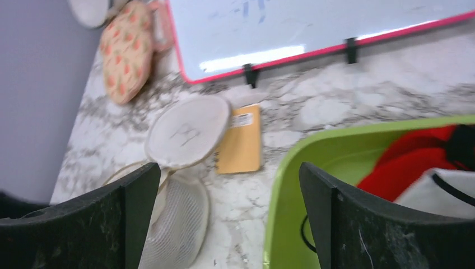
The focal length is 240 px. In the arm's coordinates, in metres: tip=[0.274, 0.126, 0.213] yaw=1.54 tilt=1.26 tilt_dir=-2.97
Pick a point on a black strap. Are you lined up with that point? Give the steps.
Black strap: at (459, 196)
Where the gripper would land if lowered straight down: (315, 193)
Offset right in the picture: about 0.123 m
Offset up in the picture: about -0.018 m
Picture right, in the arm's axes = (cos(yaw), sin(yaw)) = (cos(1.54), sin(1.54)) = (0.031, 1.000)
Picture up, in the arm's axes = (-sin(yaw), cos(yaw)) = (-1.000, 0.031)
Move = offset right * picture right + offset up * picture up = 0.123 * (0.031, 1.000) + (-0.018) * (-1.000, 0.031) = (0.022, 0.122) m
New position = tip + move = (0.274, 0.126) + (0.022, 0.122) = (0.296, 0.248) m
Length of the move = sqrt(0.022^2 + 0.122^2) = 0.124 m
Lined up (within 0.02 m)? 0.124 >= 0.02, so no
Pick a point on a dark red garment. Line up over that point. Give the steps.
Dark red garment: at (414, 154)
Where the gripper would land if lowered straight down: (315, 193)
Offset right in the picture: about 0.107 m
Offset up in the picture: about 0.019 m
Picture right, in the arm's axes = (cos(yaw), sin(yaw)) = (cos(1.54), sin(1.54)) = (0.031, 1.000)
Picture up, in the arm's axes = (-sin(yaw), cos(yaw)) = (-1.000, 0.031)
Move = offset right * picture right + offset up * picture up = 0.107 * (0.031, 1.000) + 0.019 * (-1.000, 0.031) = (-0.016, 0.108) m
New position = tip + move = (0.274, 0.126) + (-0.016, 0.108) = (0.258, 0.234) m
Length of the move = sqrt((-0.016)^2 + 0.108^2) = 0.109 m
Lined up before moving (within 0.02 m)? 0.109 >= 0.02, so no
